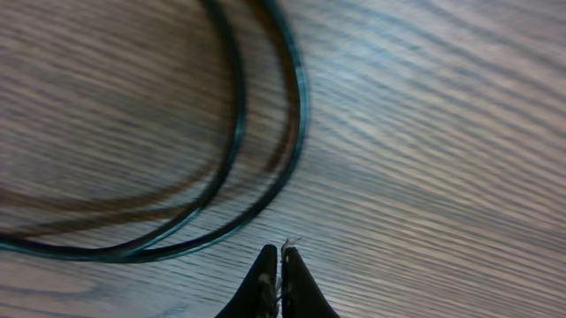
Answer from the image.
Estimate the distance between the camera and the spot at pixel x=60, y=203.
A) 6.6 cm
B) 23.0 cm
C) 12.3 cm
C

Estimate the distance between the camera and the spot at pixel x=81, y=134.
A) 5.2 cm
B) 11.5 cm
B

Estimate the distance between the camera and the spot at pixel x=57, y=176.
A) 11.9 cm
B) 5.7 cm
C) 2.8 cm
D) 1.3 cm
A

Estimate the distance between the camera and the spot at pixel x=332, y=214.
A) 13.0 cm
B) 62.8 cm
C) 28.6 cm
D) 137.8 cm
A

Estimate the distance between the camera and the spot at pixel x=122, y=215.
A) 12.6 cm
B) 6.3 cm
A

Estimate the distance between the camera and the spot at pixel x=539, y=303.
A) 15.2 cm
B) 27.2 cm
A

What's the range from the camera to the spot at pixel x=485, y=299?
A) 30.5 cm
B) 7.3 cm
C) 15.0 cm
D) 62.1 cm
C

Not the pixel distance, the real one: how far is the spot at pixel x=332, y=214 from the spot at pixel x=60, y=203?
A) 11.9 cm
B) 6.5 cm
A

